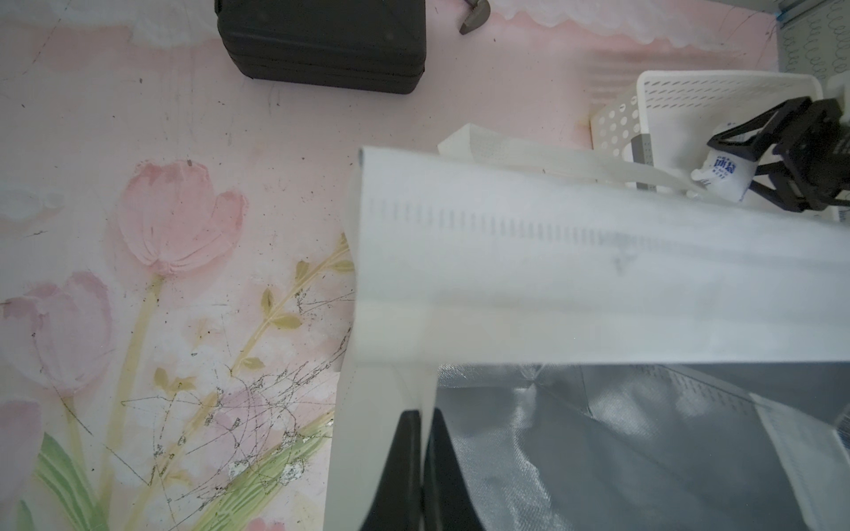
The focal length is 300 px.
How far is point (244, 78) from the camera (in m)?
0.314
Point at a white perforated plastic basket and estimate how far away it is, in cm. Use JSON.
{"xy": [674, 107], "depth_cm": 40.6}
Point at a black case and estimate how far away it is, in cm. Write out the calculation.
Location: (334, 43)
Edges: (225, 46), (425, 46)
Size in pixels = 425 - 225 = 200 px
Actual size ~ 18.2 cm
Depth = focal length * actual size / size in pixels = 300 * 18.2 / 200 = 27.3 cm
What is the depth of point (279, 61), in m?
0.285
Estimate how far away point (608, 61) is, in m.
0.416
